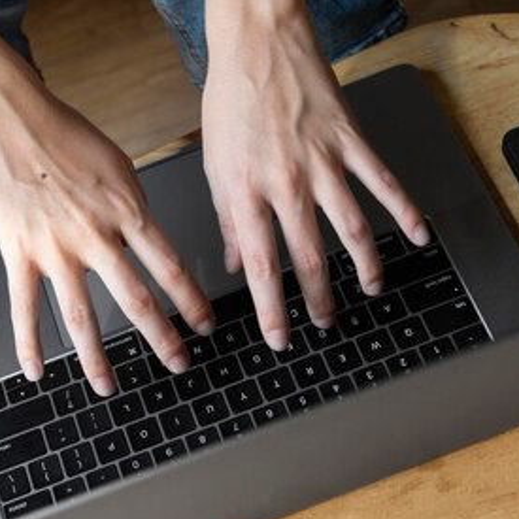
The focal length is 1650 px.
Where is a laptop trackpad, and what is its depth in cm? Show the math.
Location: (184, 233)
Edge pixels: (63, 350), (208, 189)
Apparent span = √((208 − 63)² + (350 − 189)²) = 217 px
Actual span ≈ 12.1 cm
Distance from the camera = focal length × actual span / apparent span = 1650 × 12.1 / 217 = 92.0 cm
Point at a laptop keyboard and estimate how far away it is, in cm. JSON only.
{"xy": [217, 378], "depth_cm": 86.5}
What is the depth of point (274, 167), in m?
0.841
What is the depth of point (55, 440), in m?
0.872
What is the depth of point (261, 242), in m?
0.837
